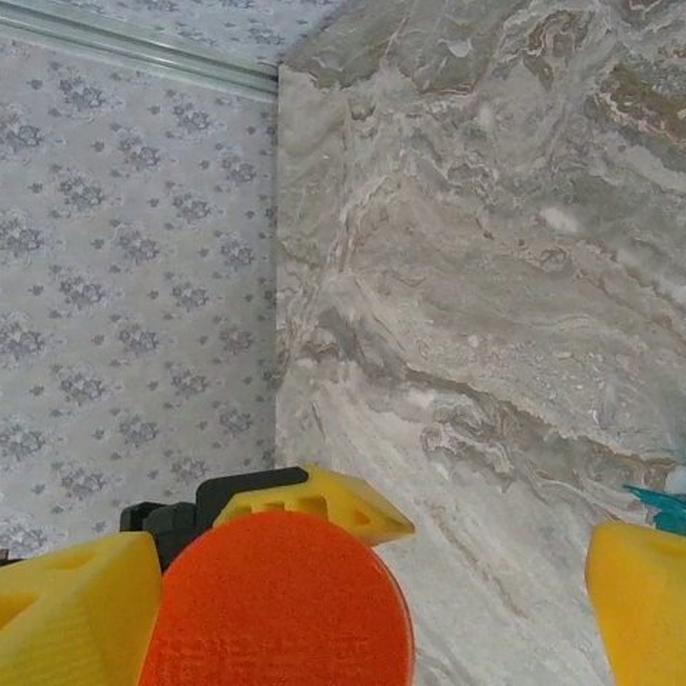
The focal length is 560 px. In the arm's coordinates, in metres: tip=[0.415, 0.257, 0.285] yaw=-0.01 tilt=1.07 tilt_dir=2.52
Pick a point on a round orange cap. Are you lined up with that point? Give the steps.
Round orange cap: at (276, 608)
Where the gripper would land if lowered straight down: right of the image
Gap right in the image ≈ -0.017 m
Gap up in the image ≈ -0.011 m
Image right, in the arm's axes = (cos(yaw), sin(yaw)) = (cos(-0.01), sin(-0.01)) = (1.000, -0.010)
Image up, in the arm's axes = (-sin(yaw), cos(yaw)) = (0.010, 1.000)
Move = gap right · image right + gap up · image up = -0.017 · (1.000, -0.010) + (-0.011) · (0.010, 1.000) = (-0.017, -0.011) m
Goal = tip + move = (0.415, 0.257) + (-0.017, -0.011) = (0.398, 0.246) m
Distance to move = √((-0.017)² + (-0.011)²) = 0.02025 m
Lined up (within 0.02 m)? 0.02025 ≥ 0.02, so no
